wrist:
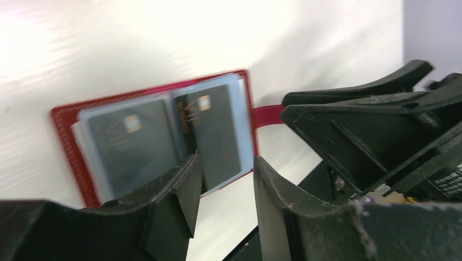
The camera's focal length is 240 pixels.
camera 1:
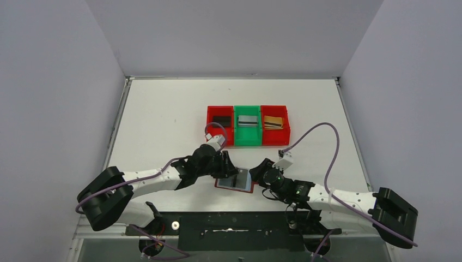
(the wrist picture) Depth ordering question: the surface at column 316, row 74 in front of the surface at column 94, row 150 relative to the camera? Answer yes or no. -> No.
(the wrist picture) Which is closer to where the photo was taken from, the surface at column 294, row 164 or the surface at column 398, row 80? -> The surface at column 398, row 80.
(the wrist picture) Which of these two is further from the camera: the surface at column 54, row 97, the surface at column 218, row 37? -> The surface at column 218, row 37.
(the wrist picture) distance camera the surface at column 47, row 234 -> Approx. 0.034 m.
